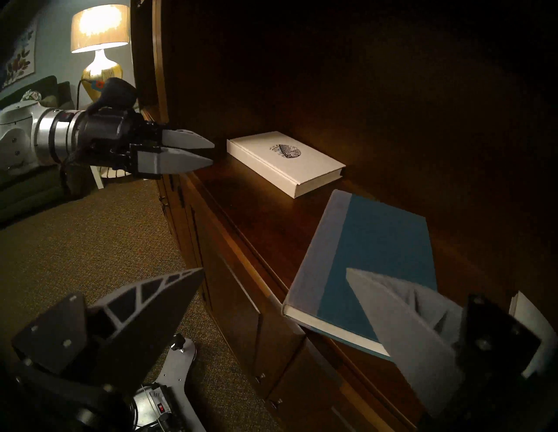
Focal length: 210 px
1. Estimate the distance between the camera and the point at 338,202. [millimeters] No need to be exact. Leave out the unit.
344
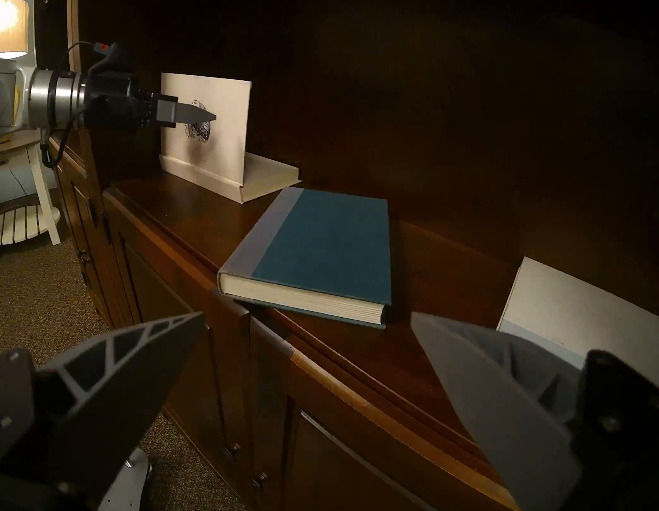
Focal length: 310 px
2. Estimate the distance between the camera and the white book located at 224,107. [millimeters] No need to be exact. Leave out the unit.
430
